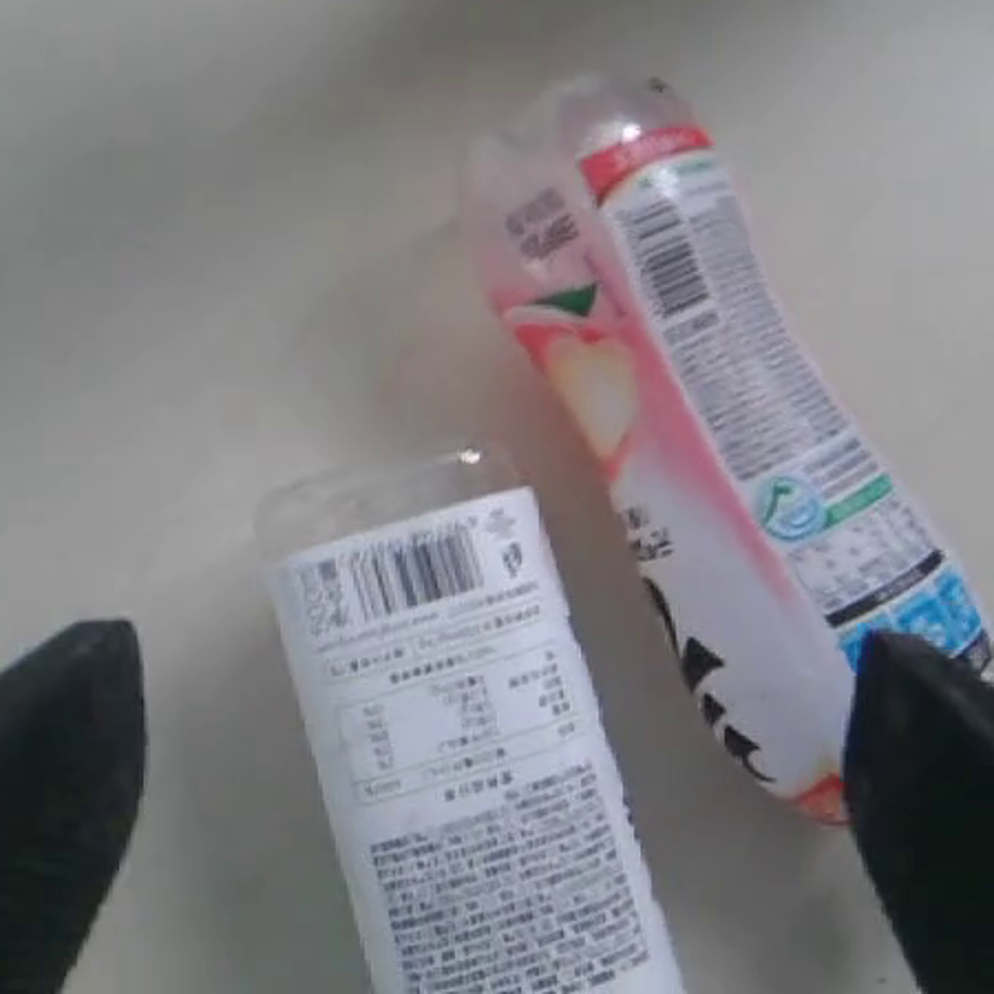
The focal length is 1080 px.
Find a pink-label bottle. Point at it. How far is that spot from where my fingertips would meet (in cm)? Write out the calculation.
Where the fingertips would meet: pixel (514, 703), depth ≈ 12.0 cm
Pink-label bottle: pixel (723, 409), depth ≈ 22.9 cm
Ahead = object depth - fingertip depth = 22.9 - 12.0 = 10.9 cm
Right of the fingertips ≈ 4.5 cm
Down from the fingertips ≈ -3.3 cm
Distance = √(ahead² + right² + down²) = √(10.9² + 4.5² + (-3.3)²) = 12.2 cm
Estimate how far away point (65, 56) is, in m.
0.301
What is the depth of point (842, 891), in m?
0.273
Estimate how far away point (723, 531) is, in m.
0.226
